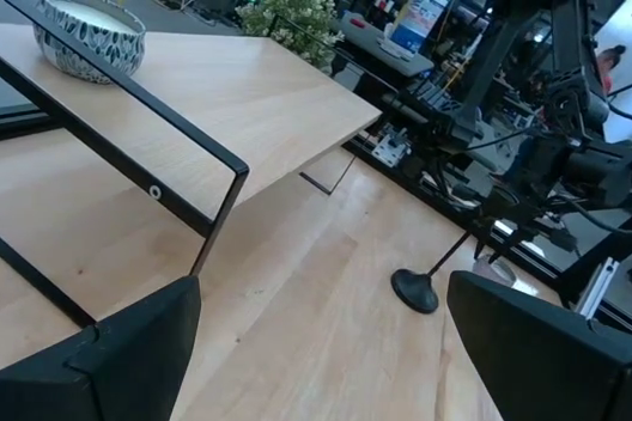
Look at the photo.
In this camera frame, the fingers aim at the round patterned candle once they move up.
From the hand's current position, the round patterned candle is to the left.
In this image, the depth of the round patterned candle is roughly 9 in.
